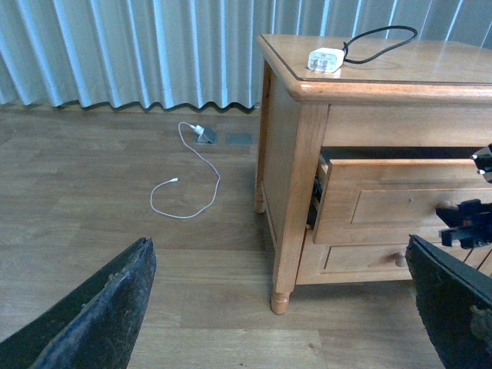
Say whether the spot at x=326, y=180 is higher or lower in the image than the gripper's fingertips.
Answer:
higher
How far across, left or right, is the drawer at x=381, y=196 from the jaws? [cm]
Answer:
20.6cm right
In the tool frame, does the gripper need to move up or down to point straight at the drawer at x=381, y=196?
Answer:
down
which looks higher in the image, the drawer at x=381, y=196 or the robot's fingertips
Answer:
the drawer at x=381, y=196
